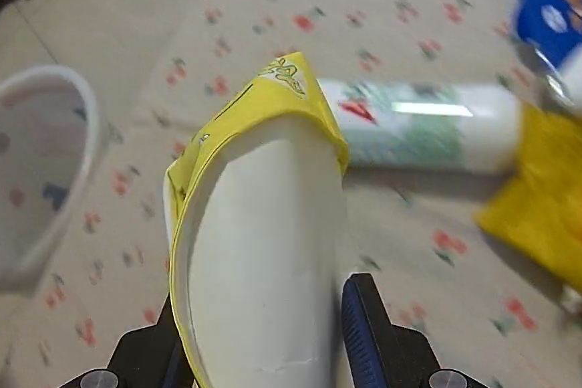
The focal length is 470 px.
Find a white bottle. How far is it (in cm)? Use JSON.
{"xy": [468, 128], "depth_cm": 18.6}
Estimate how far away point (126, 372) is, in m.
0.076
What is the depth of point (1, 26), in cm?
101.2
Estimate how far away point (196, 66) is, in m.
0.300
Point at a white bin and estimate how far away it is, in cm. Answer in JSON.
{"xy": [37, 146], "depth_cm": 41.8}
